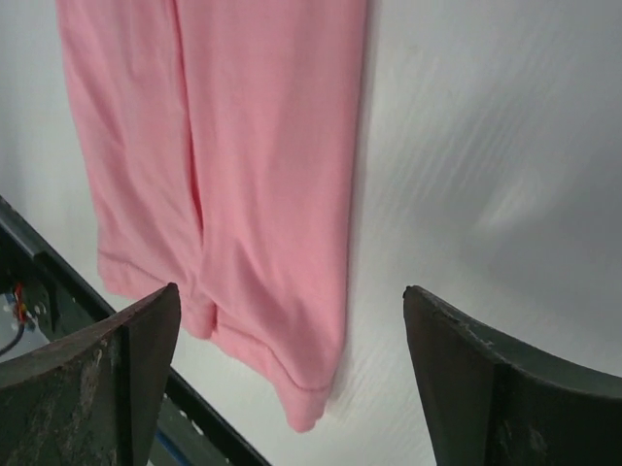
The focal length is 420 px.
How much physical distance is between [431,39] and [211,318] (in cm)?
20.9

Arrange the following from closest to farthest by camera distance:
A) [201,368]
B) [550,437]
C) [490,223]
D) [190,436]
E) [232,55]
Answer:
[550,437] < [490,223] < [232,55] < [201,368] < [190,436]

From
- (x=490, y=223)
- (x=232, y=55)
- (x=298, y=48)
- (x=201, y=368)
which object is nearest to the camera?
(x=490, y=223)

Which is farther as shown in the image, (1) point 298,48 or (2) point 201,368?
(2) point 201,368

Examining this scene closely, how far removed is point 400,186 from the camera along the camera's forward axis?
0.545 feet

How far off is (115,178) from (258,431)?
0.204 m

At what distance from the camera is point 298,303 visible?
22.0cm

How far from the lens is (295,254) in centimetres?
20.9

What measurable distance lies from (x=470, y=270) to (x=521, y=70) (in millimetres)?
71

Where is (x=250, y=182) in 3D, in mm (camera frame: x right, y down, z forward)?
(-31, -26, 213)

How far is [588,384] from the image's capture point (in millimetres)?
66

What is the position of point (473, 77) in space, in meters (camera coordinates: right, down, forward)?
(0.053, -0.051, 0.139)

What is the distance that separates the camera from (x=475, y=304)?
0.164 metres

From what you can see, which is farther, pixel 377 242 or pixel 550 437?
pixel 377 242

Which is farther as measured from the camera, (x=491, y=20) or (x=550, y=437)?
(x=491, y=20)

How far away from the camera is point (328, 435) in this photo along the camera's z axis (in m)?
0.247

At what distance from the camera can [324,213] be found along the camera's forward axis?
0.190m

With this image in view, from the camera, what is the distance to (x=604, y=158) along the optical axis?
12.5 centimetres

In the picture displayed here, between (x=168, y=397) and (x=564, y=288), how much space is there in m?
0.328

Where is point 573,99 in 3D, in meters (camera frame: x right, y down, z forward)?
(0.078, -0.040, 0.125)

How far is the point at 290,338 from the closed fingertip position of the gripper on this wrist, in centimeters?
8.9

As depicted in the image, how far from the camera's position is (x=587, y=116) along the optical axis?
0.408 ft

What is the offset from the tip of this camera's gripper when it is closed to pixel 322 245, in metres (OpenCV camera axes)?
(0.012, -0.016, 0.048)

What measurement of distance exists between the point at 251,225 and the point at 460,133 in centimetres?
11.6

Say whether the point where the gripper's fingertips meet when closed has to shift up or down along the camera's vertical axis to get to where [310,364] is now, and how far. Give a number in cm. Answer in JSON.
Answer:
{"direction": "down", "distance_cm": 4.8}

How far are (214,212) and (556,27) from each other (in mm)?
177

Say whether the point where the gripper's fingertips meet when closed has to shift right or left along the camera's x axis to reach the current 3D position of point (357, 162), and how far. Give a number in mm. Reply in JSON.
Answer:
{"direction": "right", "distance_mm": 26}
